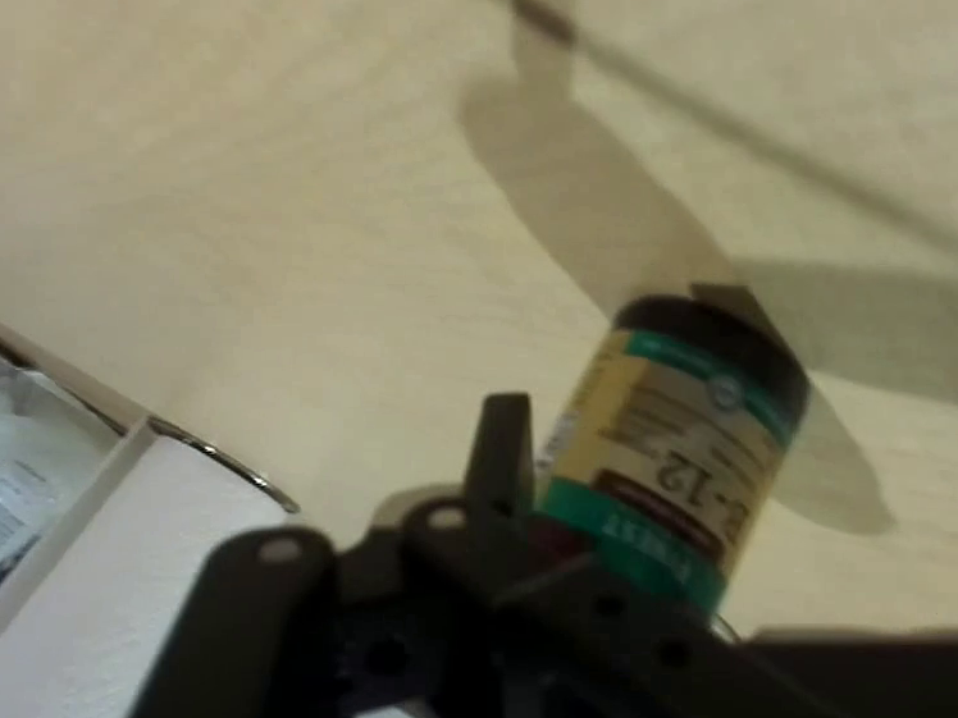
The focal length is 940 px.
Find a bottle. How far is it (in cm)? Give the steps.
Location: (673, 451)
Edges: (576, 389), (771, 485)
Size in the image = sqrt((771 - 576)^2 + (485 - 389)^2) = 217 px
True size: about 4.3 cm
Distance = focal length * true size / size in the image = 940 * 4.3 / 217 = 18.6 cm
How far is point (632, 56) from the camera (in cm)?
14.9
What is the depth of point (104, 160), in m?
0.305
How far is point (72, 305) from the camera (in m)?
0.536
